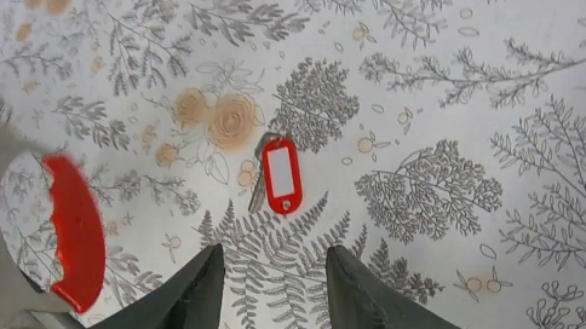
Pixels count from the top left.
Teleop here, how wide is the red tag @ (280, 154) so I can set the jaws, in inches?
0.9
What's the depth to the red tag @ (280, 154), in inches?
11.6
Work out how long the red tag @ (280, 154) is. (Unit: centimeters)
4.8
